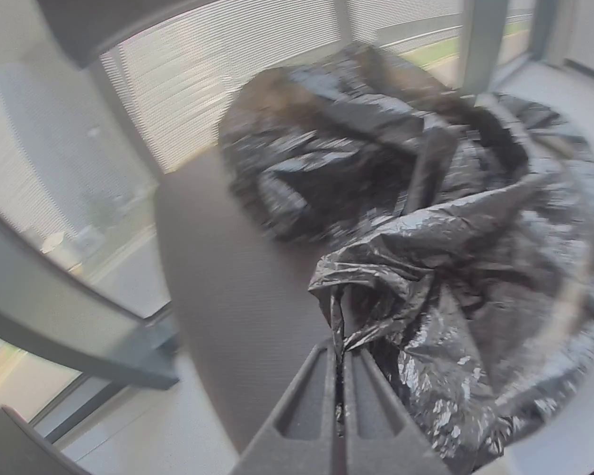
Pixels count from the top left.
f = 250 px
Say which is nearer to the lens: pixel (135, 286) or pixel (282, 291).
pixel (282, 291)

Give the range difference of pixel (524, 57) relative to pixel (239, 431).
~37.8 inches

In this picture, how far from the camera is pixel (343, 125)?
~5.7 inches

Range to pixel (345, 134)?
~5.7 inches

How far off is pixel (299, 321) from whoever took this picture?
~5.7 inches

